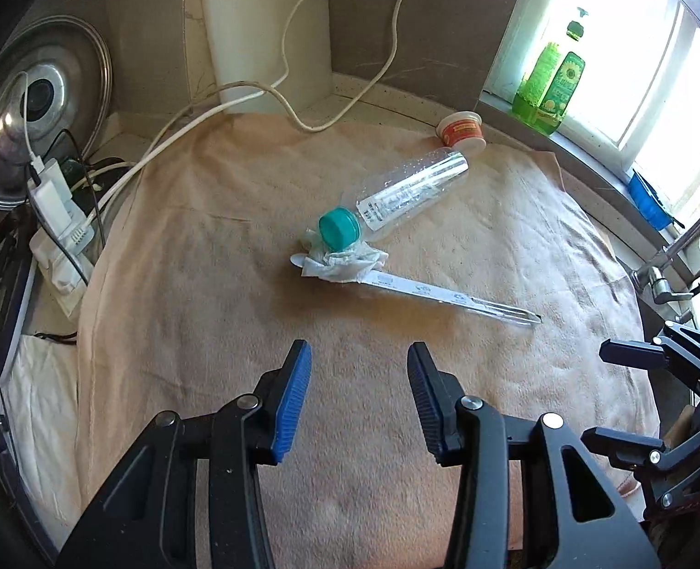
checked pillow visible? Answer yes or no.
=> no
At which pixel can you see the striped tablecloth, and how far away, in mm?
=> no striped tablecloth visible
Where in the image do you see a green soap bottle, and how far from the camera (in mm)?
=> (551, 82), 288 millimetres
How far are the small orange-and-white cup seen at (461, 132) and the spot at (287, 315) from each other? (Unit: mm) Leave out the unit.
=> 326
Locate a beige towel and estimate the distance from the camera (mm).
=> (218, 285), 209 millimetres
